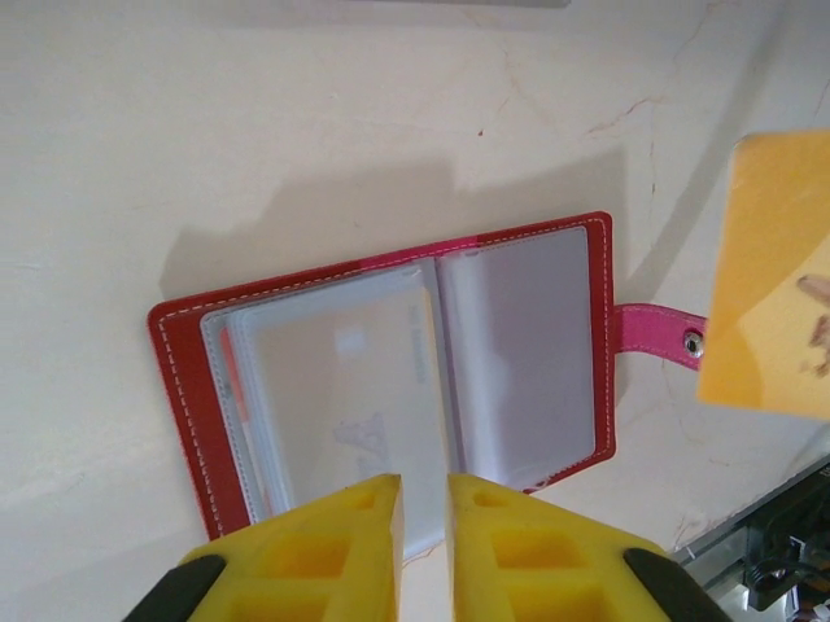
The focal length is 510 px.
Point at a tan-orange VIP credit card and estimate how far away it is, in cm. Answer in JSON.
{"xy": [768, 329], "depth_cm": 12.2}
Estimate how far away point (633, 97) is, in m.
0.194
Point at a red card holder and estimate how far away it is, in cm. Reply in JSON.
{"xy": [650, 329], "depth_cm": 20.4}
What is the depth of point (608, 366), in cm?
20.3
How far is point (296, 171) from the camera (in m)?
0.138
